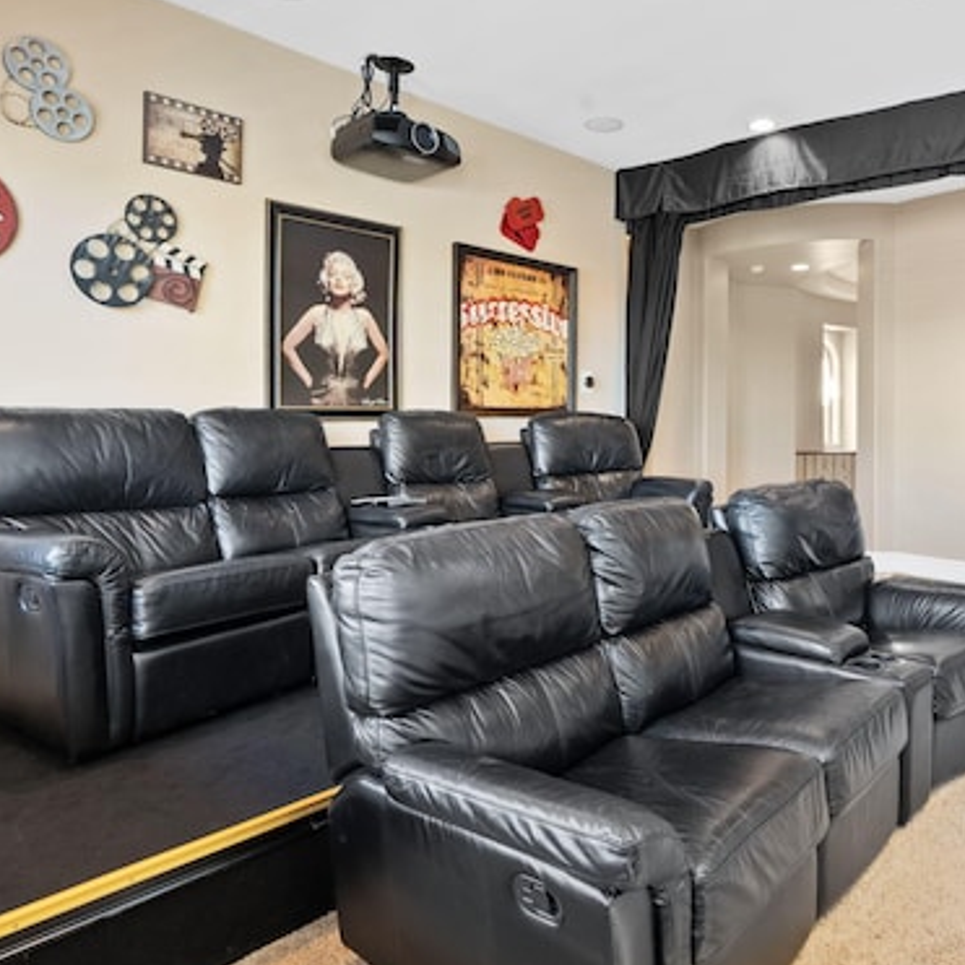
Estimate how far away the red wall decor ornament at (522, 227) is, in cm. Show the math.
Opposite edges: (528, 196), (528, 252)
Actual size ≈ 37.3 cm
Size in pixels = 252 − 196 = 56 px
Focal length ≈ 780 px
Distance from the camera = focal length × actual size ÷ size in pixels = 780 × 37.3 ÷ 56 = 519.5 cm
